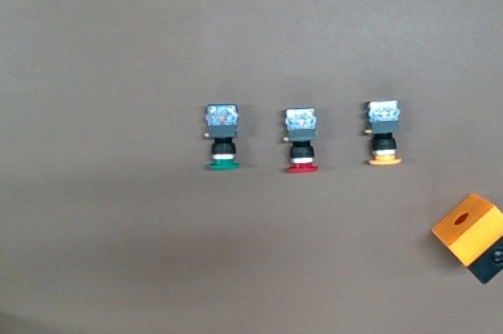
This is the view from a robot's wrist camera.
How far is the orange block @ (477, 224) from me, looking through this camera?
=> That's 57.6 cm.
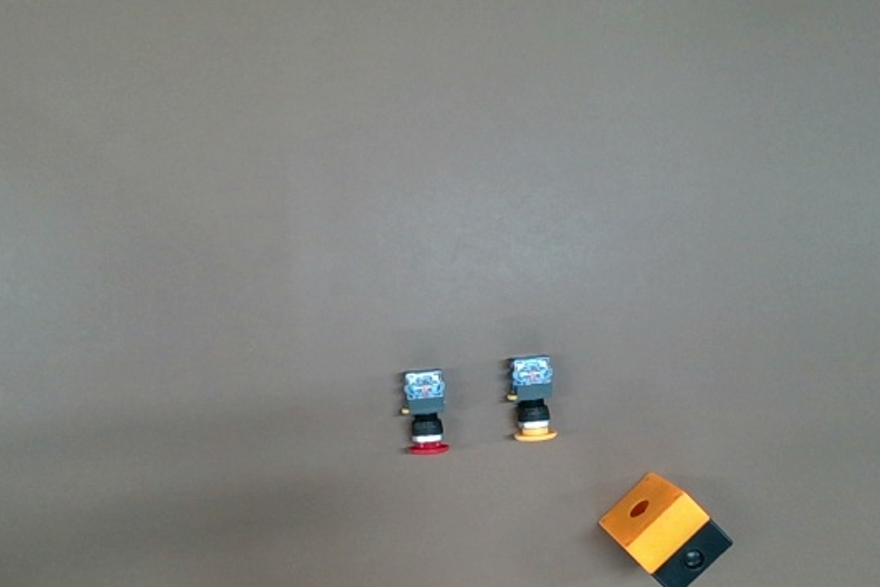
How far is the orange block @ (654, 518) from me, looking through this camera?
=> That's 55.4 cm.
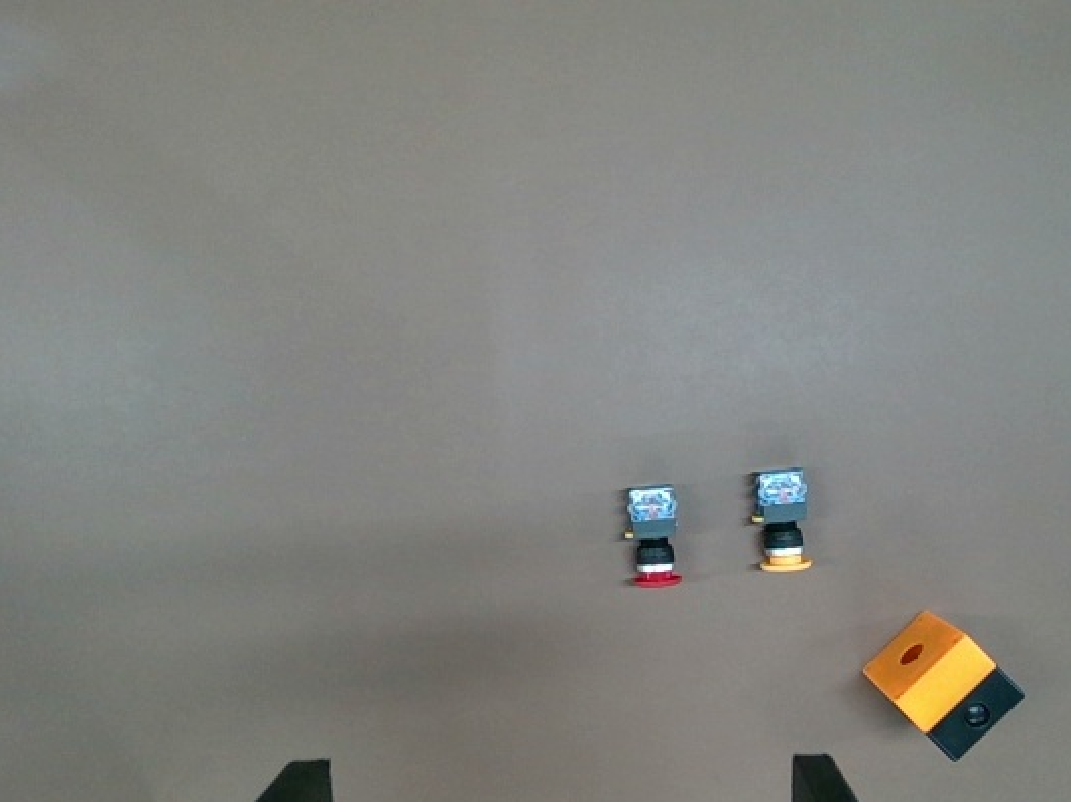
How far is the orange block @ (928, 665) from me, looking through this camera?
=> That's 56.1 cm.
